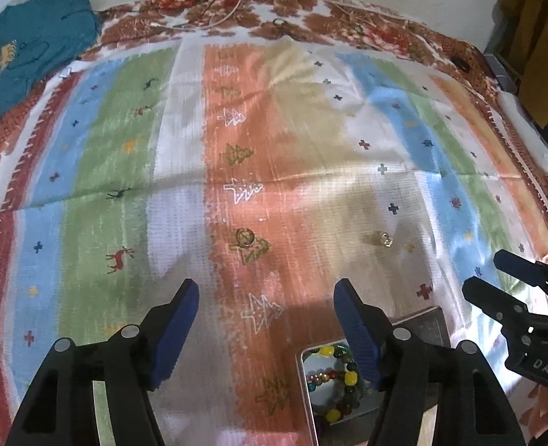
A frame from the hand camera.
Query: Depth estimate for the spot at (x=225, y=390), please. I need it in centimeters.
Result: The depth is 17.9 cm.
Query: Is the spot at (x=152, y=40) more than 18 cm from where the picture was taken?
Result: yes
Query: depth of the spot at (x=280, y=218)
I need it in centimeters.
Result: Its depth is about 27.5 cm.
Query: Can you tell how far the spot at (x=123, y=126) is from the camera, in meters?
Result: It's 0.303 m away.
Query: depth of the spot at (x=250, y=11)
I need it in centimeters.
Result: It's about 53.7 cm away.
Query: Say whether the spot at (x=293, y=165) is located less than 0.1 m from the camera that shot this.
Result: no
